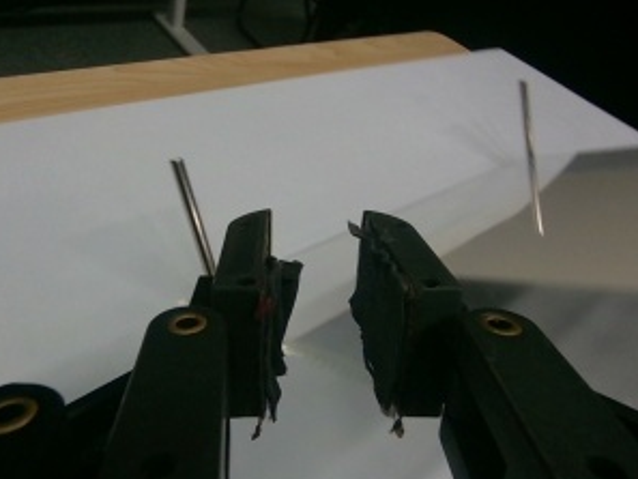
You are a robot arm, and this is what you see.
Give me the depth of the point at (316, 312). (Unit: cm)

24 cm

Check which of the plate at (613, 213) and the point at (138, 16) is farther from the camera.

the point at (138, 16)

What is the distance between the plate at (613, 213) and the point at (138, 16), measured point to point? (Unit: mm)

1853 mm

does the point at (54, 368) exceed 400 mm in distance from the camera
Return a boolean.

false

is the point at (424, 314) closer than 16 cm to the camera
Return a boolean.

true

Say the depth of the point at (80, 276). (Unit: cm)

21 cm

